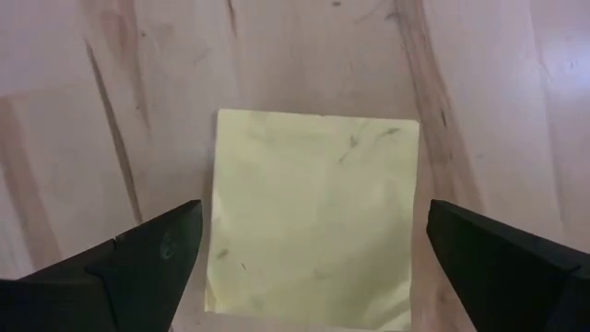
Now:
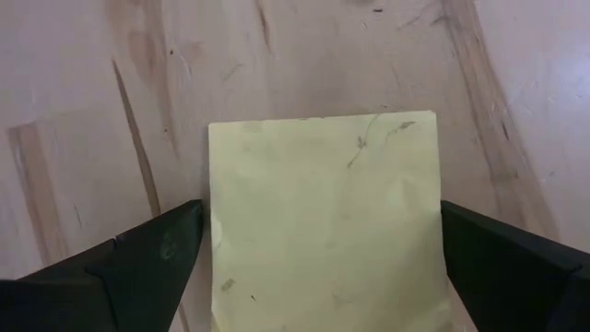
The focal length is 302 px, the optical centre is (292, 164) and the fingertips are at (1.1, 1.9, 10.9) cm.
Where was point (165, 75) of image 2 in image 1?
[136, 56]
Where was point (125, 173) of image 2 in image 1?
[99, 146]
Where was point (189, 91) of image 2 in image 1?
[161, 76]
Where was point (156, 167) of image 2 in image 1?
[128, 140]
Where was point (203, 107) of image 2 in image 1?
[174, 89]
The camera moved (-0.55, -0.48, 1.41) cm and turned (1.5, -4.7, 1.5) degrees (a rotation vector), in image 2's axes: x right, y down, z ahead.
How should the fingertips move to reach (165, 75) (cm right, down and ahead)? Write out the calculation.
In image 1: (136, 56)
Lens distortion: small
With the camera's turn undone = (136, 56) rotated by (-1.5, 4.7, -1.5) degrees = (165, 72)
Parallax in y = 72 − 75 = -3 px, too small to triangulate
Depth by eye ≈ 8.9 cm
Right of the camera = (x − centre x) × depth / focal length = (165 − 292) × 8.9 / 302 = -3.7 cm
Down from the camera = (y − centre y) × depth / focal length = (75 − 164) × 8.9 / 302 = -2.6 cm
From the fingertips = (right, down, depth) − fingertips = (-3.7, -2.6, 8.9) − (1.1, 1.9, 10.9) = (-4.8, -4.5, -2.0) cm
Is that point where the fingertips would close? no
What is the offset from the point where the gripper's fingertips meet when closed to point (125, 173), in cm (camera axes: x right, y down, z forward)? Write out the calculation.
In image 1: (99, 146)
Lens distortion: small, but the parallax is too slight for a reliable depth
Depth by eye ≈ 9.1 cm
Right of the camera = (x − centre x) × depth / focal length = (125 − 292) × 9.1 / 302 = -5.0 cm
Down from the camera = (y − centre y) × depth / focal length = (173 − 164) × 9.1 / 302 = 0.3 cm
From the fingertips = (right, down, depth) − fingertips = (-5.0, 0.3, 9.1) − (1.1, 1.9, 10.9) = (-6.1, -1.6, -1.8) cm
Is that point where the fingertips would close? no
